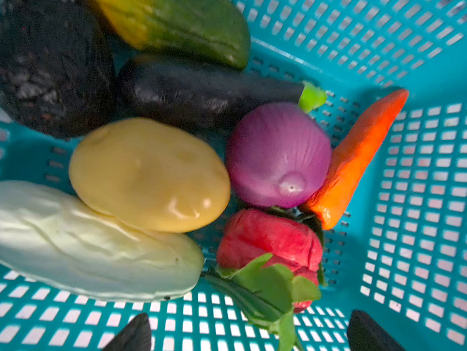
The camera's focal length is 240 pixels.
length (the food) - 3.4in
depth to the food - 4.9in
